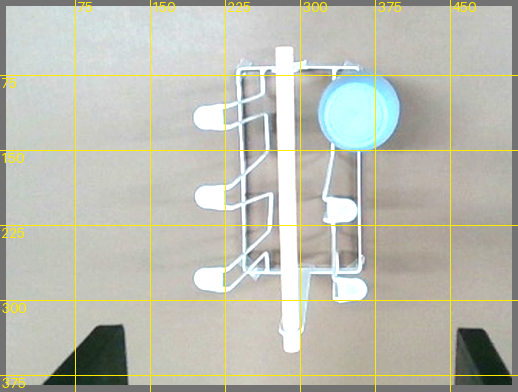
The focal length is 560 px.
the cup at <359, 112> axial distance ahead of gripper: 0.29 metres.
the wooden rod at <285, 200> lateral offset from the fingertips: Left by 0.02 metres.
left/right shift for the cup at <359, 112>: Right by 0.04 metres.
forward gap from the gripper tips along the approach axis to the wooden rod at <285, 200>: 0.28 metres.
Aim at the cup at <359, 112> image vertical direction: Up.
